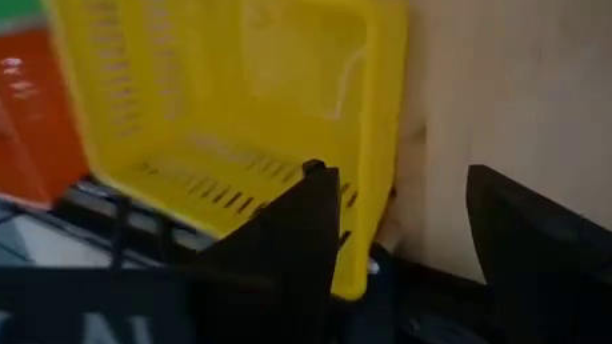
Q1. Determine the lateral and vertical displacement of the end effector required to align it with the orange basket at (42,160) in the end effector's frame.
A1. 0.210 metres left, 0.062 metres down.

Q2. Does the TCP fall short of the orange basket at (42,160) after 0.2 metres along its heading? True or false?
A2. False.

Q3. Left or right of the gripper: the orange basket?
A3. Left.

